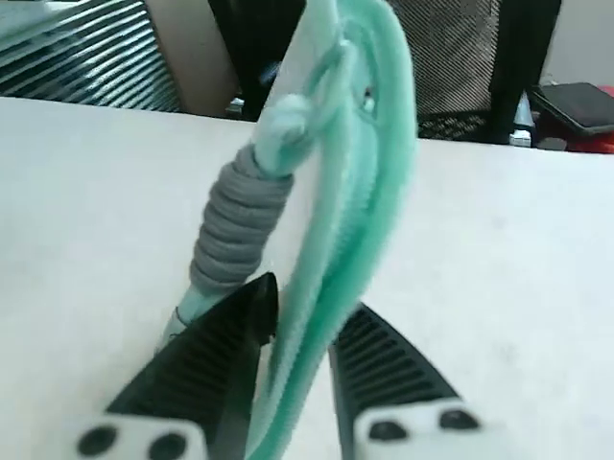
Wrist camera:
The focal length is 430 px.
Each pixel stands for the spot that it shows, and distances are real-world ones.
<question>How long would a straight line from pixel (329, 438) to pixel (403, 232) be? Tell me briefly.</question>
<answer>Approximately 18.3 cm.</answer>
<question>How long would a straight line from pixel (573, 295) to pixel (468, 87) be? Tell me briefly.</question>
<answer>Approximately 39.8 cm.</answer>
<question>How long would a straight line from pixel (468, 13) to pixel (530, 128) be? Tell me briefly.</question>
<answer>Approximately 20.0 cm.</answer>
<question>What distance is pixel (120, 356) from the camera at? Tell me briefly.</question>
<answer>Roughly 27.6 cm.</answer>
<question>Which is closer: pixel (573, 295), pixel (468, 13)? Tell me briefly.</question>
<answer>It's pixel (573, 295).</answer>
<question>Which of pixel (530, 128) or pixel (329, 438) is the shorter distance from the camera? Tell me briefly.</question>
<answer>Pixel (329, 438) is closer.</answer>
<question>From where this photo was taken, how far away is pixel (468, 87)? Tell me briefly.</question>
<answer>61.6 cm.</answer>
